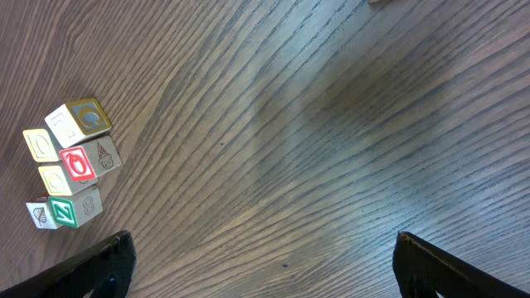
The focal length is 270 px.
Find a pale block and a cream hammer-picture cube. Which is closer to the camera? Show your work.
Pale block: pixel (76, 208), depth ≈ 25.1 cm
Cream hammer-picture cube: pixel (78, 121), depth ≈ 21.3 cm
Comparison: 21.3 < 25.1
Closer: cream hammer-picture cube
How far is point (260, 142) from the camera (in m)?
0.20
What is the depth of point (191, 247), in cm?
26.3
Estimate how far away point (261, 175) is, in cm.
21.3
